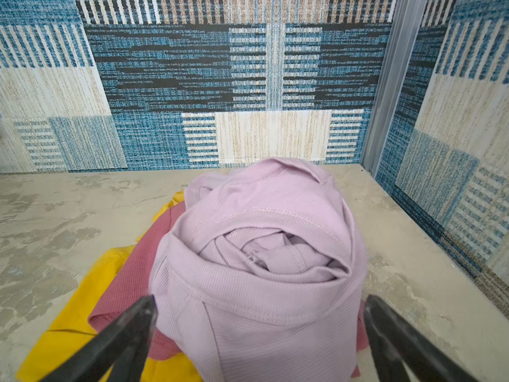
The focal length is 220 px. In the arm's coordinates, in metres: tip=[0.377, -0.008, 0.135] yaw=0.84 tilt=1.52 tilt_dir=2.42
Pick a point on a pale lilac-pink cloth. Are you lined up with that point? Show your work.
Pale lilac-pink cloth: pixel (260, 269)
Going straight down, the gripper lands at: (259, 380)
Offset right in the image ≈ 0.001 m
Offset up in the image ≈ 0.042 m
Image right, in the arm's axes = (cos(yaw), sin(yaw)) = (cos(0.84), sin(0.84)) = (0.667, 0.745)
Image up, in the arm's axes = (-sin(yaw), cos(yaw)) = (-0.745, 0.667)
Move = offset right × image right + offset up × image up = 0.001 × (0.667, 0.745) + 0.042 × (-0.745, 0.667) = (-0.031, 0.029) m
New position = tip + move = (0.377, -0.008) + (-0.031, 0.029) = (0.346, 0.021) m
Length of the move = √((-0.031)² + 0.029²) = 0.042 m
Lined up (within 0.02 m)? 0.042 ≥ 0.02, so no
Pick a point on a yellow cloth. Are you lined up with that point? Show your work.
Yellow cloth: pixel (69, 333)
Going straight down, the gripper lands at: (259, 380)
Offset right in the image ≈ -0.171 m
Offset up in the image ≈ 0.052 m
Image right, in the arm's axes = (cos(yaw), sin(yaw)) = (cos(0.84), sin(0.84)) = (0.667, 0.745)
Image up, in the arm's axes = (-sin(yaw), cos(yaw)) = (-0.745, 0.667)
Move = offset right × image right + offset up × image up = -0.171 × (0.667, 0.745) + 0.052 × (-0.745, 0.667) = (-0.153, -0.093) m
New position = tip + move = (0.377, -0.008) + (-0.153, -0.093) = (0.224, -0.101) m
Length of the move = √((-0.153)² + (-0.093)²) = 0.179 m
Lined up (within 0.02 m)? 0.179 ≥ 0.02, so no
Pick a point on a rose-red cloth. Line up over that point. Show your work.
Rose-red cloth: pixel (128, 287)
Going straight down, the gripper lands at: (259, 380)
Offset right in the image ≈ -0.121 m
Offset up in the image ≈ 0.075 m
Image right, in the arm's axes = (cos(yaw), sin(yaw)) = (cos(0.84), sin(0.84)) = (0.667, 0.745)
Image up, in the arm's axes = (-sin(yaw), cos(yaw)) = (-0.745, 0.667)
Move = offset right × image right + offset up × image up = -0.121 × (0.667, 0.745) + 0.075 × (-0.745, 0.667) = (-0.137, -0.040) m
New position = tip + move = (0.377, -0.008) + (-0.137, -0.040) = (0.240, -0.048) m
Length of the move = √((-0.137)² + (-0.040)²) = 0.143 m
Lined up before moving (within 0.02 m)? 0.143 ≥ 0.02, so no
